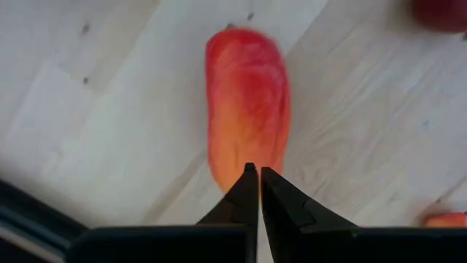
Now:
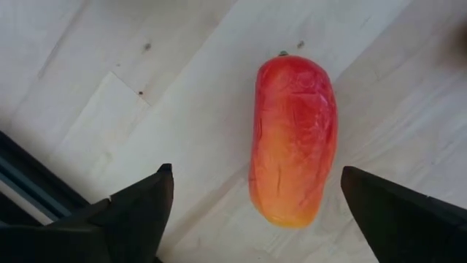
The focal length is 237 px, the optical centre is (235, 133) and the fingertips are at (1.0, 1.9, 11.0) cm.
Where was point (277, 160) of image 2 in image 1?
[232, 137]
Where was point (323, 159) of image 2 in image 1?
[279, 132]
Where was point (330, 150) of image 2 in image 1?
[285, 122]
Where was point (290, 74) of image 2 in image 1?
[238, 46]
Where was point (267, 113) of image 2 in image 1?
[218, 89]
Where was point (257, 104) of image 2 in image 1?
[207, 82]
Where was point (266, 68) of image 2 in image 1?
[213, 42]
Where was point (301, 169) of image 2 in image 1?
[257, 143]
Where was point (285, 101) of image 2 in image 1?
[235, 75]
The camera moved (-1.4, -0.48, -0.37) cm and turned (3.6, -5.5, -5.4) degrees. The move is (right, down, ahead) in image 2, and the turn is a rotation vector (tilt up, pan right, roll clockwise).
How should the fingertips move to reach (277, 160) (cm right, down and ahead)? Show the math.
Match in image 1: (232, 137)
Lens distortion: small
Without the rotation = (232, 137) rotated by (-3.6, 5.5, 5.4) degrees = (254, 153)
Disparity in x = 254 - 277 = -23 px
Pixels from centre = 254 - 235 = 19 px
Depth = (focal length × move right - pixels from centre × move ahead) / disparity = (237 × (-1.4) - 19 × (-0.37)) / (-23) = (-331.8 - (-7.03)) / (-23) = -324.77 / (-23) = 14.1 cm
Right of the camera = (x - centre x) × depth / focal length = (277 - 235) × 14.1 / 237 = 2.5 cm
Down from the camera = (y - centre y) × depth / focal length = (160 - 133) × 14.1 / 237 = 1.6 cm
Offset = (right, down, depth) - fingertips = (2.5, 1.6, 14.1) - (1.0, 1.9, 11.0) = (1.5, -0.3, 3.1) cm
Between the fingers? no
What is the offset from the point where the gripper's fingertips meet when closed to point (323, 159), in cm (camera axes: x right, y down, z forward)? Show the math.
Match in image 1: (279, 132)
Lens distortion: small
Without the rotation = (279, 132) rotated by (-3.6, 5.5, 5.4) degrees = (302, 152)
Disparity in x = 302 - 323 = -21 px
Pixels from centre = 302 - 235 = 67 px
Depth = (focal length × move right - pixels from centre × move ahead) / disparity = (237 × (-1.4) - 67 × (-0.37)) / (-21) = (-331.8 - (-24.79)) / (-21) = -307.01 / (-21) = 14.6 cm
Right of the camera = (x - centre x) × depth / focal length = (323 - 235) × 14.6 / 237 = 5.4 cm
Down from the camera = (y - centre y) × depth / focal length = (159 - 133) × 14.6 / 237 = 1.6 cm
Offset = (right, down, depth) - fingertips = (5.4, 1.6, 14.6) - (1.0, 1.9, 11.0) = (4.4, -0.3, 3.6) cm
Between the fingers? no
